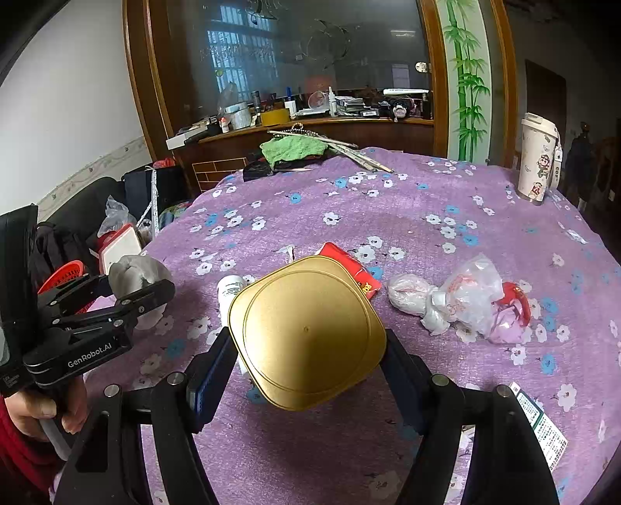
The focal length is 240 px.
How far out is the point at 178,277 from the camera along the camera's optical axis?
27.3cm

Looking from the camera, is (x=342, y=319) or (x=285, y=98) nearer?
(x=342, y=319)

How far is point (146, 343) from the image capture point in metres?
0.199

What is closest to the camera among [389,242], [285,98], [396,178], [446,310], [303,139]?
[446,310]

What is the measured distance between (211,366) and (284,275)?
52 millimetres

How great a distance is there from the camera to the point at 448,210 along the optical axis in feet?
1.016

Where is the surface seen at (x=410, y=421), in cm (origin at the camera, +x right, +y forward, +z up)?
(3.7, 6.6, -5.4)

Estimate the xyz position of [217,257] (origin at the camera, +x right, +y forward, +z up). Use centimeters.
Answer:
(-11.2, 28.7, 1.4)

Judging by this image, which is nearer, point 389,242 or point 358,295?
point 358,295

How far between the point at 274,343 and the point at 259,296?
23 mm

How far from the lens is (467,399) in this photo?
0.203ft

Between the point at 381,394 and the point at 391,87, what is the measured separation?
0.919 meters

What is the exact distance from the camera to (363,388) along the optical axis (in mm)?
149

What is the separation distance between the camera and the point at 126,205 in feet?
3.054

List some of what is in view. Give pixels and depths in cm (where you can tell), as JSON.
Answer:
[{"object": "printed paper leaflet", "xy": [540, 424]}, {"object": "gold rounded-square tin lid", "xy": [307, 334], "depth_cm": 9.8}]

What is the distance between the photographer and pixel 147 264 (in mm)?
167

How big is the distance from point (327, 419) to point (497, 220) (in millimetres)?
363

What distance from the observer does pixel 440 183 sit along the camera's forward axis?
38.0 cm
